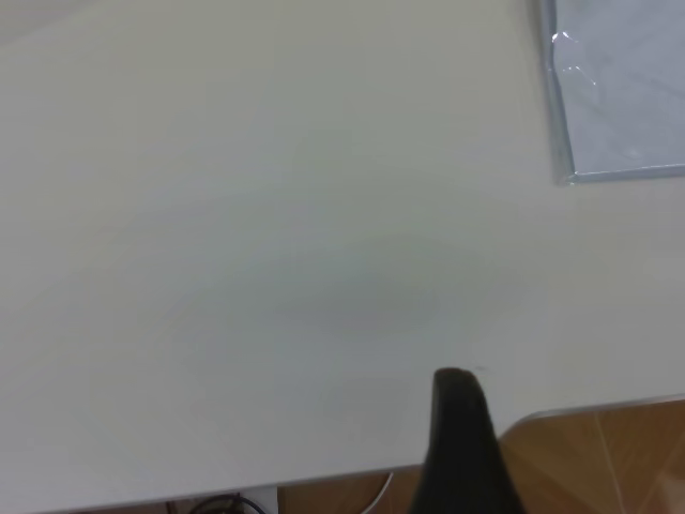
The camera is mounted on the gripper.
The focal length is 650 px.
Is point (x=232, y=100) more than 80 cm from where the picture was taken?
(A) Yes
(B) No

(B) No

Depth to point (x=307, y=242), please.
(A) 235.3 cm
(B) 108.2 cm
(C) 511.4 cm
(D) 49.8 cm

(D) 49.8 cm

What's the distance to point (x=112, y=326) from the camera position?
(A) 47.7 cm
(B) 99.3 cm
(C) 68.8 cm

(A) 47.7 cm

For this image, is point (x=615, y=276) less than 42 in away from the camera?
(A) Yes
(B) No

(A) Yes

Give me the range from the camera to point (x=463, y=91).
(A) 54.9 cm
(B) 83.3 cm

(A) 54.9 cm

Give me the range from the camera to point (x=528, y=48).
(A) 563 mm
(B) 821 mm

(A) 563 mm

